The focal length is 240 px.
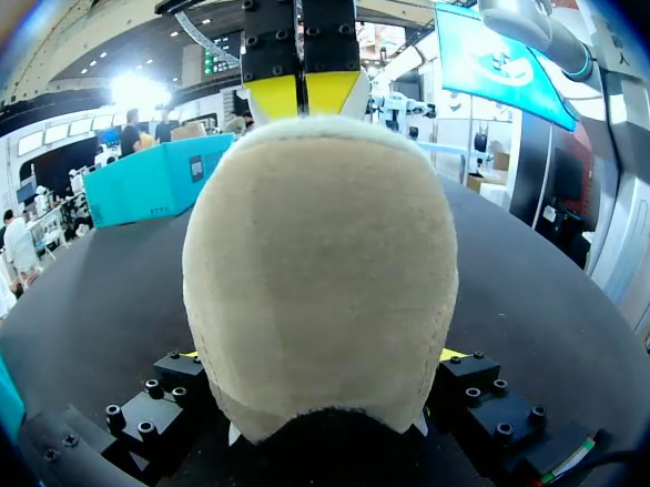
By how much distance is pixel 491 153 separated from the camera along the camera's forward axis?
2530 millimetres

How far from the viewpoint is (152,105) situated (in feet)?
11.460

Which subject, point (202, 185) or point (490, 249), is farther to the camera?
point (202, 185)

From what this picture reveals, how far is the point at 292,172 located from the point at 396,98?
3122 millimetres

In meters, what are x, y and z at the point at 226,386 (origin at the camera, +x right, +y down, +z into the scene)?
(-0.026, 0.038, 0.050)

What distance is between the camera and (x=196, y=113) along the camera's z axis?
4406 mm

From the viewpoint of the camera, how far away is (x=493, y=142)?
2.505 meters

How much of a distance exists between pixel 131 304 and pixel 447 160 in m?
4.403

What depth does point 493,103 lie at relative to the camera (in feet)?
7.477

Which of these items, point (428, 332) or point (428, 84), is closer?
point (428, 332)

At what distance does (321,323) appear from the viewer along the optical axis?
4.5 centimetres

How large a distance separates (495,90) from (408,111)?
193.6 centimetres

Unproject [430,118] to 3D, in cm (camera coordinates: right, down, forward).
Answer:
(130.8, -158.1, 241.6)

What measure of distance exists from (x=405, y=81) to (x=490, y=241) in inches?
220.91

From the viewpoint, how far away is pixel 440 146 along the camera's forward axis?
2035mm

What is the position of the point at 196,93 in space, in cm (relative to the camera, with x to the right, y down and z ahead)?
(-304.1, -360.2, 413.4)

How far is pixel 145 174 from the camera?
1.081ft

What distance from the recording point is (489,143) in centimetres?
257.5

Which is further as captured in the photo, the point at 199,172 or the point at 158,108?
the point at 158,108

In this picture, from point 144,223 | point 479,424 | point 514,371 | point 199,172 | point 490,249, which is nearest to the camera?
point 479,424

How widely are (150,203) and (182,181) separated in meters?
0.079

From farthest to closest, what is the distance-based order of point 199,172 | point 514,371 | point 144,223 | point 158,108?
point 158,108 > point 199,172 > point 144,223 > point 514,371

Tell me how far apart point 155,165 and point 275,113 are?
387 mm
